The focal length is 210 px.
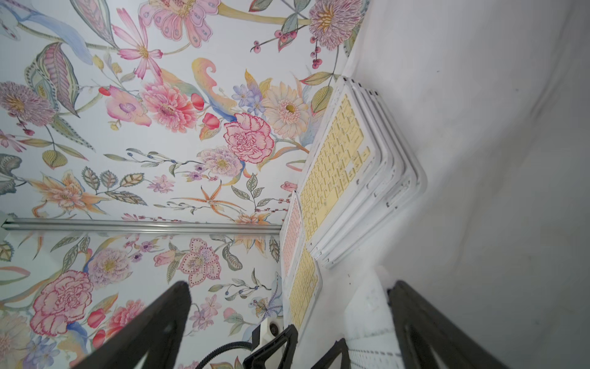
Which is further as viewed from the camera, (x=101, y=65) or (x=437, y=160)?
(x=101, y=65)

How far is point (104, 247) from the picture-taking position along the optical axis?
74.5 centimetres

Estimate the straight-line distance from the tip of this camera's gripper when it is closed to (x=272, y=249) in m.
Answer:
0.815

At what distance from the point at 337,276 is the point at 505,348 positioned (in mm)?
224

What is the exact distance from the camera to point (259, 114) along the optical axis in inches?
18.90

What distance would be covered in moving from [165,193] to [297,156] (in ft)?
1.456

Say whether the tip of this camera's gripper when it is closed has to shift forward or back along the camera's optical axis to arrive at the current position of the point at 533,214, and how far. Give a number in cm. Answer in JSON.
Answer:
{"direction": "forward", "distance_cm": 2.0}

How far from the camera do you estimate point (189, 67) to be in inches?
15.74

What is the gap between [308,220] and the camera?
38.2 cm

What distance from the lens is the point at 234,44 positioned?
0.375m

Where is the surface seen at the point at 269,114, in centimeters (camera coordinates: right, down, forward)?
(-4.4, -13.5, 48.1)

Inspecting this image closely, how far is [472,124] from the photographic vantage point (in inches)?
5.92

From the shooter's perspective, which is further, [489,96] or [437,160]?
[437,160]

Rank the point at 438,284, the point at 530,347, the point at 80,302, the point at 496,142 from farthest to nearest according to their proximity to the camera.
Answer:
the point at 80,302, the point at 438,284, the point at 496,142, the point at 530,347

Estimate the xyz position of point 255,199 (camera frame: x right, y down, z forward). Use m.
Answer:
(-0.116, 0.073, 0.719)

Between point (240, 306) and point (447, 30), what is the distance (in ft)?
2.744

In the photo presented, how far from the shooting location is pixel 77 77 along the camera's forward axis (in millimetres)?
399

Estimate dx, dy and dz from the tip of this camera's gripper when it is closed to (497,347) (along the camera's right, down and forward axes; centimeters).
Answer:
(12.7, 4.7, 3.1)

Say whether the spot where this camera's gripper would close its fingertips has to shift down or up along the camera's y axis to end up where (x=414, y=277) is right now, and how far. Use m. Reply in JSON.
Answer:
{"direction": "down", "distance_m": 0.035}

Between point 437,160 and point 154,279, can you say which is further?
point 154,279

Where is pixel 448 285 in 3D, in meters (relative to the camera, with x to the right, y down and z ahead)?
(0.123, 0.077, 0.158)

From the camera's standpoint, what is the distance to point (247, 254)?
84.1 cm

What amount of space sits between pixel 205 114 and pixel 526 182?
50.3cm

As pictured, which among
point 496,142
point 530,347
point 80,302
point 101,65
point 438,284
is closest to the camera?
point 530,347

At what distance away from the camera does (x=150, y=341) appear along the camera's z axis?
0.235 feet

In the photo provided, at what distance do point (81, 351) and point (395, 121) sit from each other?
0.948m

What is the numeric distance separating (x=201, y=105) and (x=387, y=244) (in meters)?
0.437
